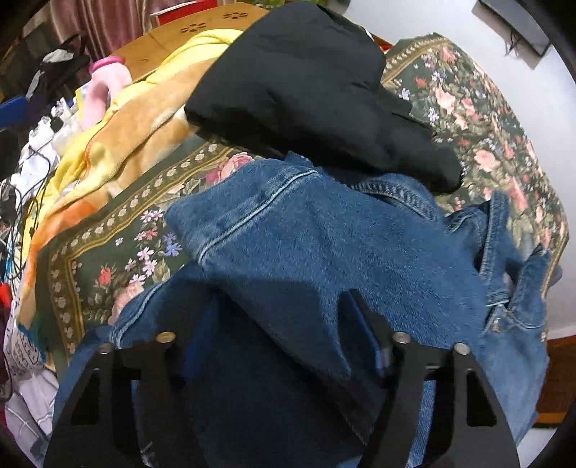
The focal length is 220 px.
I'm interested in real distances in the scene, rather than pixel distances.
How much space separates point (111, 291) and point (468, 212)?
0.321m

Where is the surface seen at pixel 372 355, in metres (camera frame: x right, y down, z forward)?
(0.033, 0.042, 0.067)

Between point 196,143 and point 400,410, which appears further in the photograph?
point 196,143

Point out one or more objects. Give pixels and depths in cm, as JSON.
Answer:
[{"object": "green floral bedspread", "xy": [108, 259], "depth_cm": 16.8}, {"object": "folded black garment", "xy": [306, 83], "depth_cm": 15.3}]

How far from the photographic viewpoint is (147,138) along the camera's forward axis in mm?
210

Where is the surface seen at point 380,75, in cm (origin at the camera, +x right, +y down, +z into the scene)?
(14.2, -23.3, 22.7)

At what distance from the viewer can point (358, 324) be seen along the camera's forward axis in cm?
8.1

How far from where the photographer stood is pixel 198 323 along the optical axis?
7.4cm

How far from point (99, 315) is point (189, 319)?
143 millimetres

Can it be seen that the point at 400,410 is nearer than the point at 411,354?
Yes

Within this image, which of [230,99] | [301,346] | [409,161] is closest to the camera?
[301,346]

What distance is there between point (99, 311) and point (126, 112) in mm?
238

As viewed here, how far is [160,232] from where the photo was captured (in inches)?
7.32

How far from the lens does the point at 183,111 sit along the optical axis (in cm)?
21.1

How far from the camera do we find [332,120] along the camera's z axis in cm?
14.9

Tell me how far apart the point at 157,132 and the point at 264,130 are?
0.455ft

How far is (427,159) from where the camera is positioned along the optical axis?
138mm

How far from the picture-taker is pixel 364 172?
0.530 ft
